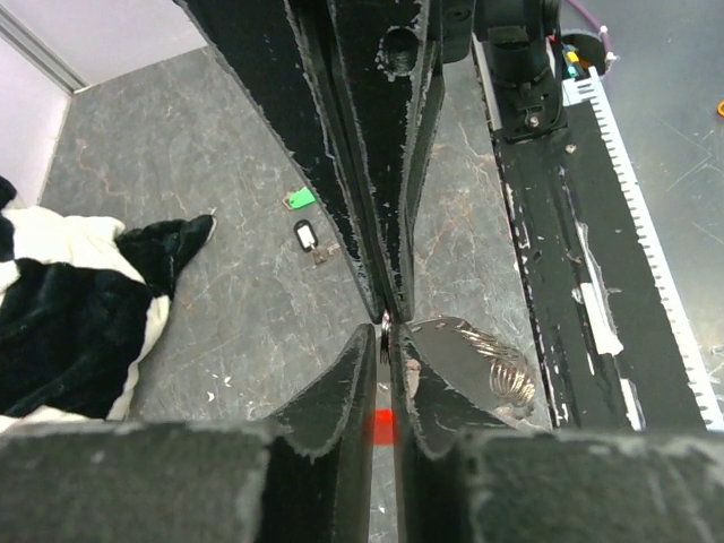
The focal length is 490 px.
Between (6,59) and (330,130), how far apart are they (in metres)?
0.990

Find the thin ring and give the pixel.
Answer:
(385, 336)

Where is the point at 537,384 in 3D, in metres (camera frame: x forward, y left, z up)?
(0.434, -0.160, -0.102)

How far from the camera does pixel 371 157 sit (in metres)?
0.109

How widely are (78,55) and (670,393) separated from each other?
1.042 meters

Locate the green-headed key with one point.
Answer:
[299,198]

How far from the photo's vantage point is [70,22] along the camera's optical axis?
0.846 metres

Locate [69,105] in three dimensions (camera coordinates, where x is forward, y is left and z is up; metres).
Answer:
(0.904, 0.526, 0.299)

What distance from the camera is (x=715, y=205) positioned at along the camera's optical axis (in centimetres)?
44.2

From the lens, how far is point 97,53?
89.9cm

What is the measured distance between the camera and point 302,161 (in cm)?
11.1

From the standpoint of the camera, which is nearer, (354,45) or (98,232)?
(354,45)

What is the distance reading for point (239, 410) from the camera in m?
0.525

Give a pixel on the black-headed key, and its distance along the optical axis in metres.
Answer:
[306,236], 0.587 metres

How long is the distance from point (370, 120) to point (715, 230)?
463 millimetres

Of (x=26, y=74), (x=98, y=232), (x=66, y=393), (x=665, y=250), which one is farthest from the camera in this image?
(x=26, y=74)

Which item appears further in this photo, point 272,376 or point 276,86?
point 272,376

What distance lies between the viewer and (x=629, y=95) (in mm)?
524

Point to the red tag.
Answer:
(385, 424)

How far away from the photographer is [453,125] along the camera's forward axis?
1.936 ft

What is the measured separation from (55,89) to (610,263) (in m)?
0.976
